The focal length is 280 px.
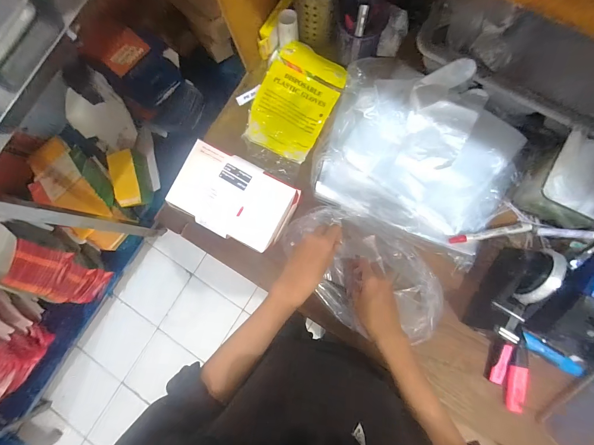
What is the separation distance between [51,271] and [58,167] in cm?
45.6

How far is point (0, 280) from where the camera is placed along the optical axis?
1006 millimetres

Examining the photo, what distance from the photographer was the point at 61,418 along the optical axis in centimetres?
140.3

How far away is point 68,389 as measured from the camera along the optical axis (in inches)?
55.65

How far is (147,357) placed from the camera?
54.67 inches

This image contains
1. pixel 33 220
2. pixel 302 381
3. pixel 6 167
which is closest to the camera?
pixel 302 381

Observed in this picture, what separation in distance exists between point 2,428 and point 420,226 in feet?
5.983

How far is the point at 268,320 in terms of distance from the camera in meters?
0.385

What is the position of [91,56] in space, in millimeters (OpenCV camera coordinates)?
(-832, -673, 1148)

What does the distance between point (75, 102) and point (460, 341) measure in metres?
1.606

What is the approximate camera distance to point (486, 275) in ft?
1.693

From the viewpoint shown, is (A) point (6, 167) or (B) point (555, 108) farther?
(A) point (6, 167)

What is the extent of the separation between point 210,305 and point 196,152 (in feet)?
3.894

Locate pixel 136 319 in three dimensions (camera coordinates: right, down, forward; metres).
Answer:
(-0.800, 0.482, 1.410)

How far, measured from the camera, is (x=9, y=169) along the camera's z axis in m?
1.198

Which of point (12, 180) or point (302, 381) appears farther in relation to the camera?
point (12, 180)

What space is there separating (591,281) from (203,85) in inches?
63.60

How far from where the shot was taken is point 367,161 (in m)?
0.537

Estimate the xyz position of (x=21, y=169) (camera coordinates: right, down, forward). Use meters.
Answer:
(-1.193, -0.229, 1.228)

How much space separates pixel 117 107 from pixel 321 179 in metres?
1.160

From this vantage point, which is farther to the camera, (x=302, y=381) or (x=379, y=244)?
(x=379, y=244)

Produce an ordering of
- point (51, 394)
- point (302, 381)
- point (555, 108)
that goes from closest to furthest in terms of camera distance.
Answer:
point (302, 381) → point (555, 108) → point (51, 394)

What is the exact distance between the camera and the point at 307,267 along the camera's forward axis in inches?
16.17
